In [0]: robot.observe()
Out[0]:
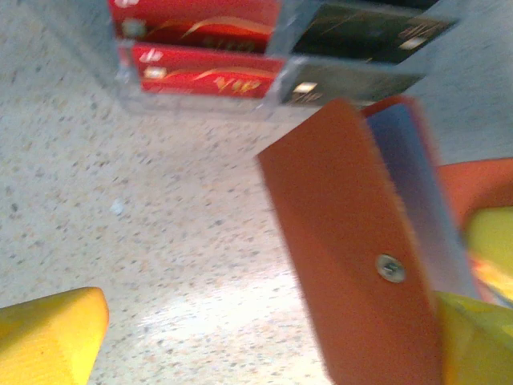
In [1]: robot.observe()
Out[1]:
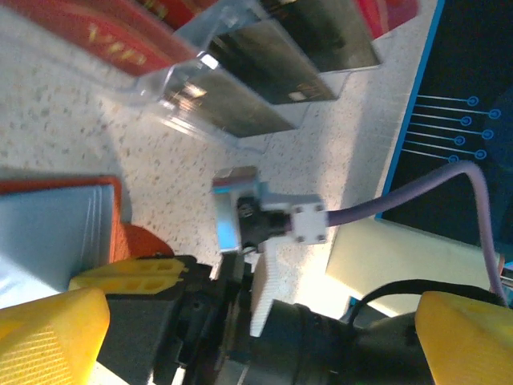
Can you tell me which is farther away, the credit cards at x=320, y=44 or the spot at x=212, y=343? The credit cards at x=320, y=44.
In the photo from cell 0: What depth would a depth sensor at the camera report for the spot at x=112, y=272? 22 centimeters.
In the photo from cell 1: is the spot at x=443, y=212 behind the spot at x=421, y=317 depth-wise Yep.
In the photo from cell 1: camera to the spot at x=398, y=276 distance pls 43 centimeters.
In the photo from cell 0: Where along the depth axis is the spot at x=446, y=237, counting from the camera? 11 centimeters.
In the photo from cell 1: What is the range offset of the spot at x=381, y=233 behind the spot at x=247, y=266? 24 centimeters.
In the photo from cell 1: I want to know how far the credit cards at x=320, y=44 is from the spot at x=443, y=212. 55 centimeters.
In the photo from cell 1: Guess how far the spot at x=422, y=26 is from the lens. 52 centimeters.
